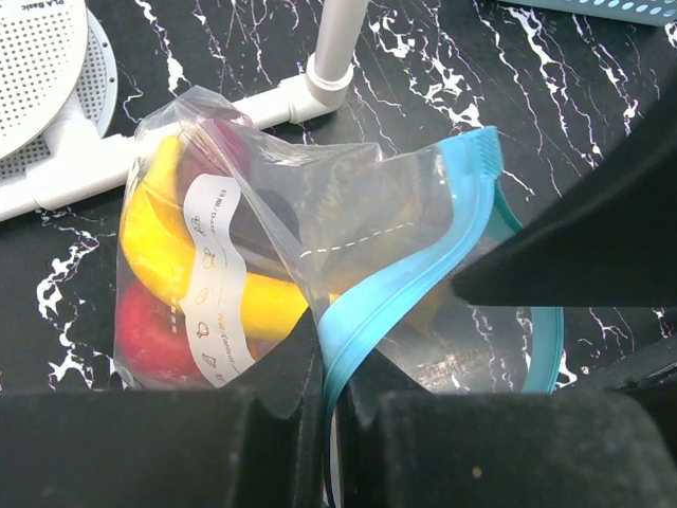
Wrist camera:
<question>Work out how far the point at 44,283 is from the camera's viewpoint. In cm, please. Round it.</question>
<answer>Roughly 32 cm.</answer>
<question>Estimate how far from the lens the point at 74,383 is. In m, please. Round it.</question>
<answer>Maybe 0.31 m.</answer>
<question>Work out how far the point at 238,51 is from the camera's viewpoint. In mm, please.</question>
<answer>373 mm or so.</answer>
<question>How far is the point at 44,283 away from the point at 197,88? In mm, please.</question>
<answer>I'd say 181 mm.</answer>
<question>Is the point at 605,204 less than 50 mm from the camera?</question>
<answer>no</answer>
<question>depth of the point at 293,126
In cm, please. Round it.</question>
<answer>It's 37 cm away.</answer>
